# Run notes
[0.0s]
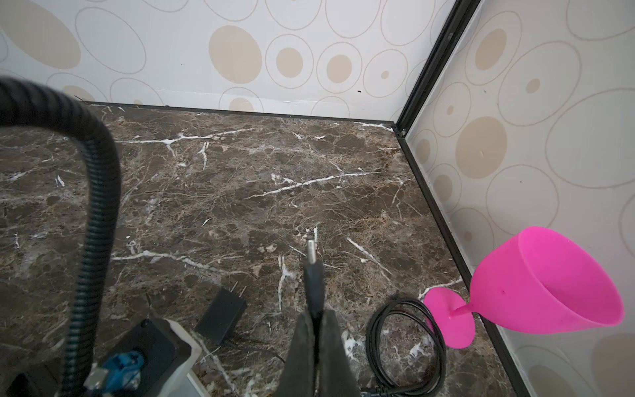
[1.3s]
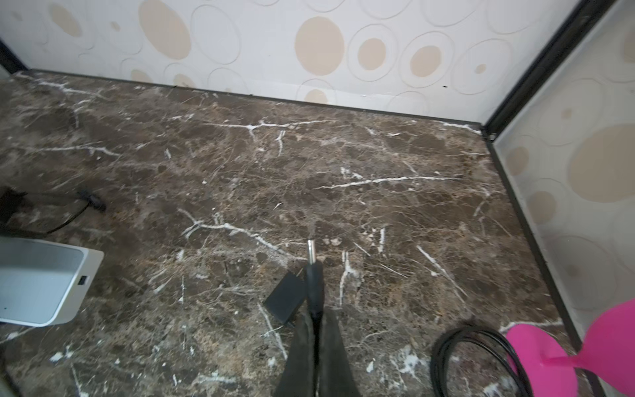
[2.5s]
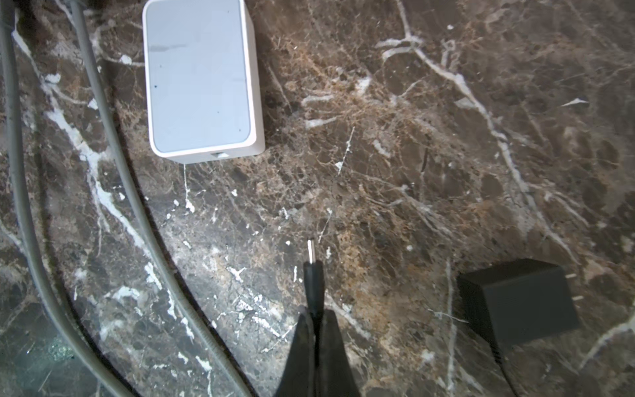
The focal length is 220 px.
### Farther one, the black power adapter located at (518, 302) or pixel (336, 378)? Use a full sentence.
In terms of distance to the camera, between the black power adapter located at (518, 302) and pixel (336, 378) the larger belongs to the black power adapter located at (518, 302).

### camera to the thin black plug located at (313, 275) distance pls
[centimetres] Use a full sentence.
The thin black plug located at (313, 275) is at a depth of 9.2 centimetres.

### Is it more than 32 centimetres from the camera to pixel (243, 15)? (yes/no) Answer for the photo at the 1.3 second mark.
Yes

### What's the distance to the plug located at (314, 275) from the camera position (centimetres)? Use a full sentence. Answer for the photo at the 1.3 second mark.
Seen from the camera, the plug located at (314, 275) lies at a depth of 9.1 centimetres.

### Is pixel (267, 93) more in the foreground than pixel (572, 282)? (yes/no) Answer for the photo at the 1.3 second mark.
No

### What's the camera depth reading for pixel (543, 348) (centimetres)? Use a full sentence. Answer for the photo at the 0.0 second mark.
In camera coordinates, pixel (543, 348) has a depth of 31.1 centimetres.

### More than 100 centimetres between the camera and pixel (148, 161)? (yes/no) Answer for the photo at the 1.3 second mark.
No

